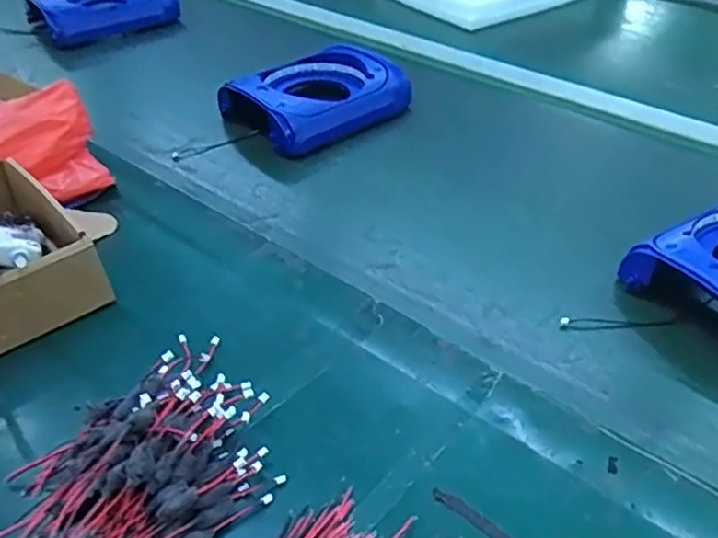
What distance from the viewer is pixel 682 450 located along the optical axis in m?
0.474

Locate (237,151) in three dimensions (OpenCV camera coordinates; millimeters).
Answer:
(-148, -146, 819)

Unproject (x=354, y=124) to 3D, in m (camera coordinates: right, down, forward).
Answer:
(-0.004, -0.183, 0.829)

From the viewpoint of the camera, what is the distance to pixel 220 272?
64.3 centimetres

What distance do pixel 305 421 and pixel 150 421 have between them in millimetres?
112

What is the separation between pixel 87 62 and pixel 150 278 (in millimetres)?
531

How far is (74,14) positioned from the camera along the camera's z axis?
3.275 feet

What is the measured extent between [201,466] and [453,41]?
866mm

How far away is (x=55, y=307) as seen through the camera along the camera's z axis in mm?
570

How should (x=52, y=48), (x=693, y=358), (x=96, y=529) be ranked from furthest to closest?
(x=52, y=48)
(x=693, y=358)
(x=96, y=529)

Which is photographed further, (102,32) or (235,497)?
(102,32)

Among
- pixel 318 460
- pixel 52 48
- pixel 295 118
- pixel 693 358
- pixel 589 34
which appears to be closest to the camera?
pixel 318 460

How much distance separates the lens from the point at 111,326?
59.0cm

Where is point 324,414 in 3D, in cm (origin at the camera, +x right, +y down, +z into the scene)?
(-2.6, 11.3, 50.9)

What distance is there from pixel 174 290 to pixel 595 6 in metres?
0.956

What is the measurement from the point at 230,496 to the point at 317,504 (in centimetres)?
5.8

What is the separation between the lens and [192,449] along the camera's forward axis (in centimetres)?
45.0

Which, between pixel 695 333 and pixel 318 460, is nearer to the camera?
pixel 318 460

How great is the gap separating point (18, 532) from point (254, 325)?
231 millimetres

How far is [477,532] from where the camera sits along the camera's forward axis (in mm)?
427

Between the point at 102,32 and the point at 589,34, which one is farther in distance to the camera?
the point at 589,34

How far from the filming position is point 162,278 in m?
0.640

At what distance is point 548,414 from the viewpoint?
1.631 ft
